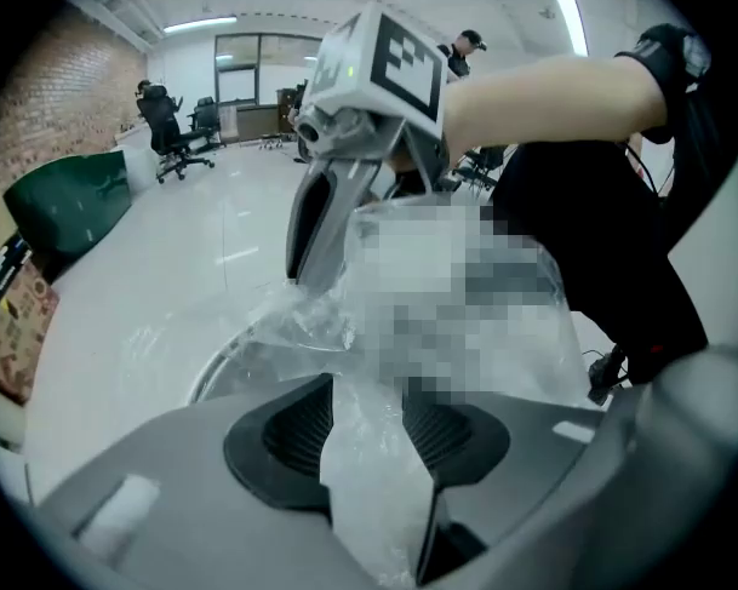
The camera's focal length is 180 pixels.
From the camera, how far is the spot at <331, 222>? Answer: I'd estimate 11.7 cm.
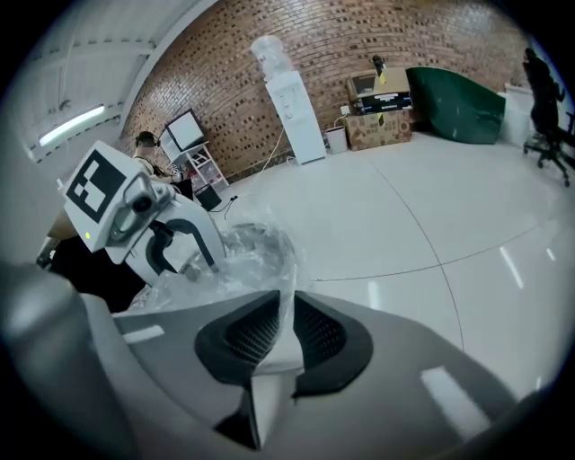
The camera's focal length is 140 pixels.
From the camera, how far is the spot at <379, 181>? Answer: I'd estimate 65.2 cm.
